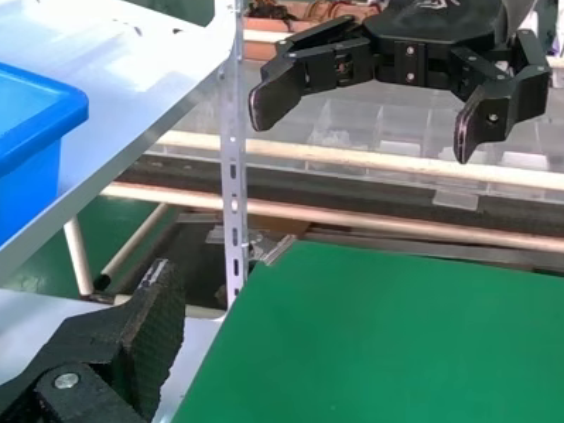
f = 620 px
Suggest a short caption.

Robot grippers beside a green surface

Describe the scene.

A black gripper hangs at the top right above an empty green surface, and another black gripper finger shows at the lower left. A pale shelf on the left holds a blue container, with a perforated metal post beside it. Pale rails and clear plastic compartments are visible behind.

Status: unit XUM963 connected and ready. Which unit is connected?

The connected unit is XUM963.

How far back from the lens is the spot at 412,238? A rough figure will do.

88 cm

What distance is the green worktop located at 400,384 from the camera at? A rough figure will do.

57 cm

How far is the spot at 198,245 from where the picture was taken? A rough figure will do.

132 cm

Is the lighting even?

No, the upper left is very bright and washed out while the area under the shelf is dark.

